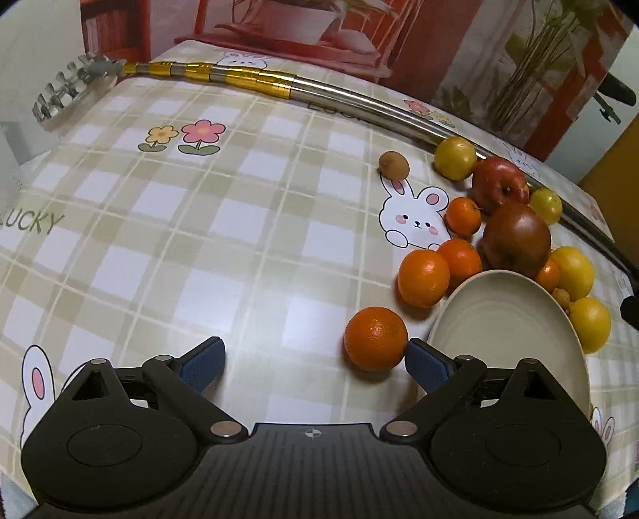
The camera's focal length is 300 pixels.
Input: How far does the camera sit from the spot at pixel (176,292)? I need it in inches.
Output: 6.6 inches from the camera.
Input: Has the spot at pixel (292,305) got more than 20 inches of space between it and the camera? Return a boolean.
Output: false
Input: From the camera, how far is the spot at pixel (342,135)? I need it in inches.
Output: I'd say 11.0 inches.
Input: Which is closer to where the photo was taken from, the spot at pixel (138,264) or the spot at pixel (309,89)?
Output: The nearer one is the spot at pixel (138,264).
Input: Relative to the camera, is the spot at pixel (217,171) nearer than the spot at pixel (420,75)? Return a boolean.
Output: true
